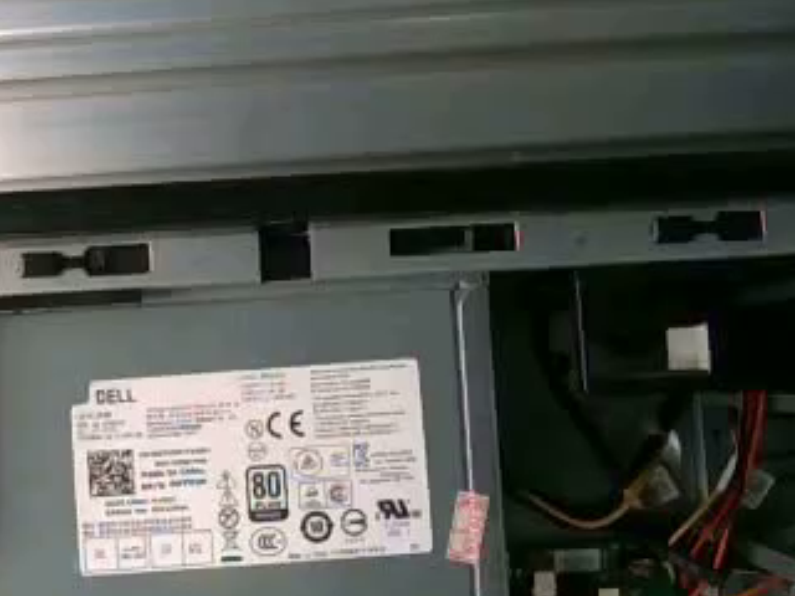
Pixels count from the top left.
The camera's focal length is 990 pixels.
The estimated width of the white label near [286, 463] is 4.2 centimeters.
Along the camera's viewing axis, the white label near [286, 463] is 21.7 centimeters out.
